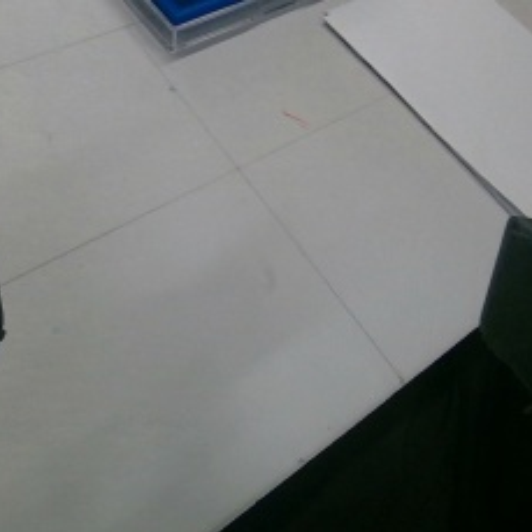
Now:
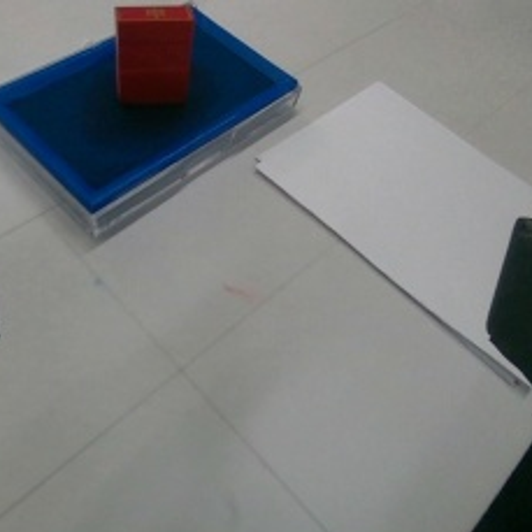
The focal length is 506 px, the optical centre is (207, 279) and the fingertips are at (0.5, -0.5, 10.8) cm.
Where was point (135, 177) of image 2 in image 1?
[217, 3]
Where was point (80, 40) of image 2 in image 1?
out of view
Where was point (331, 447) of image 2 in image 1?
[359, 249]
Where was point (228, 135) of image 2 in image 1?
out of view
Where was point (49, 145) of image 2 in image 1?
out of view
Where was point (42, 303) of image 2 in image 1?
[122, 97]
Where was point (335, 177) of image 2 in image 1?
[396, 39]
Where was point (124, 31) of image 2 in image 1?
out of view
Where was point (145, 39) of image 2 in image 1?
out of view
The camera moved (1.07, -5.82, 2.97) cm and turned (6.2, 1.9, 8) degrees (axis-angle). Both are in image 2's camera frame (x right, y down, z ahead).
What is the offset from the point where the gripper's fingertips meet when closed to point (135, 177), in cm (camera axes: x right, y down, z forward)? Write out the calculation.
Match in image 1: (217, 3)
Lens distortion: small
Corrected for the turn = (217, 3) rotated by (-6.2, -1.9, -8) degrees = (167, 72)
Shift in y = 72 - 177 = -105 px
Pixels from centre = 72 - 279 = -207 px
Depth = (focal length * move down - pixels from centre * move ahead) / shift = (506 * (-5.82) - (-207) * 2.97) / (-105) = (-2944.92 - (-614.79)) / (-105) = -2330.13 / (-105) = 22.2 cm
Right of the camera = (x - centre x) * depth / focal length = (135 - 207) * 22.2 / 506 = -3.2 cm
Down from the camera = (y - centre y) * depth / focal length = (177 - 279) * 22.2 / 506 = -4.5 cm
Offset = (right, down, depth) - fingertips = (-3.2, -4.5, 22.2) - (0.5, -0.5, 10.8) = (-3.7, -4.0, 11.4) cm
Between the fingers? no
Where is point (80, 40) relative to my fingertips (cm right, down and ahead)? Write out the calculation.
Match in image 1: out of view, so can't triangulate
Depth ≈ 28.1 cm
Right of the camera = (x - centre x) * depth / focal length = (80 - 207) * 28.1 / 506 = -7.1 cm
Down from the camera = (y - centre y) * depth / focal length = (40 - 279) * 28.1 / 506 = -13.3 cm
Offset = (right, down, depth) - fingertips = (-7.1, -13.3, 28.1) - (0.5, -0.5, 10.8) = (-7.6, -12.8, 17.3) cm
Between the fingers? no
